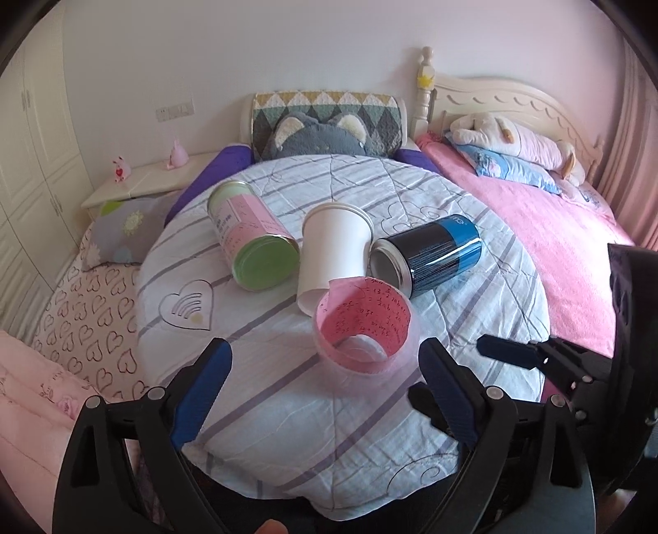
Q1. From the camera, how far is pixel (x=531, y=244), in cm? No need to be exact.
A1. From the viewpoint of this photo, pixel (x=531, y=244) is 55 cm away.

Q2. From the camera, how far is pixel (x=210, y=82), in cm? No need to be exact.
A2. From the viewpoint of this photo, pixel (x=210, y=82) is 93 cm away.

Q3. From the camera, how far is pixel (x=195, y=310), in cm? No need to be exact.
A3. From the viewpoint of this photo, pixel (x=195, y=310) is 22 cm away.

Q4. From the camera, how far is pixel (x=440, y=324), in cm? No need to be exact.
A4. From the viewpoint of this photo, pixel (x=440, y=324) is 22 cm away.

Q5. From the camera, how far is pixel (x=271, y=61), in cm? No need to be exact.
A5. From the viewpoint of this photo, pixel (x=271, y=61) is 88 cm away.

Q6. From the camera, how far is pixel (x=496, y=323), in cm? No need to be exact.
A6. From the viewpoint of this photo, pixel (x=496, y=323) is 21 cm away.

